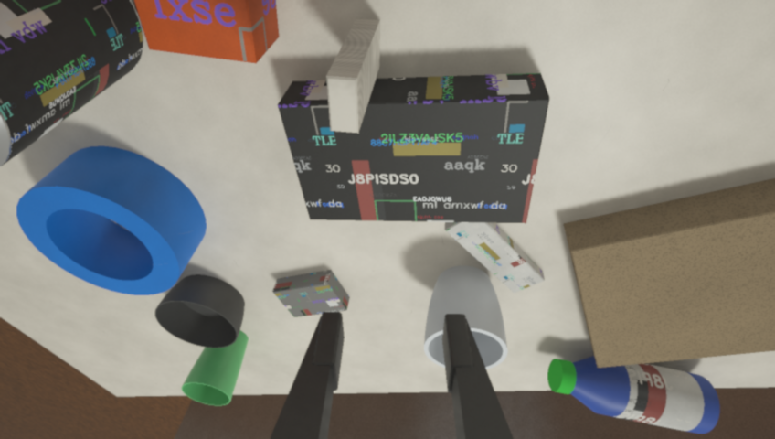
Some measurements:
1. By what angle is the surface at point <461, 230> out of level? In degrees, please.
0
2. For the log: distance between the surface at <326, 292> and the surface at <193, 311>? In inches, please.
6.6
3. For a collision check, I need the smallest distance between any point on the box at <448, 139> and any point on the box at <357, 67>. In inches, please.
0.3
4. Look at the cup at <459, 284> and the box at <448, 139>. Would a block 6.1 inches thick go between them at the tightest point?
No.
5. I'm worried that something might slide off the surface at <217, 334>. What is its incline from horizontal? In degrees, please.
82
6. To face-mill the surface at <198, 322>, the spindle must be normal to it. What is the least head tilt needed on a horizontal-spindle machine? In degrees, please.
12
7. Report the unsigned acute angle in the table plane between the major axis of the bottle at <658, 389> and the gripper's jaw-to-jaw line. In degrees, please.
10
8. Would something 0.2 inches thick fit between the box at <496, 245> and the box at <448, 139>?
Yes.
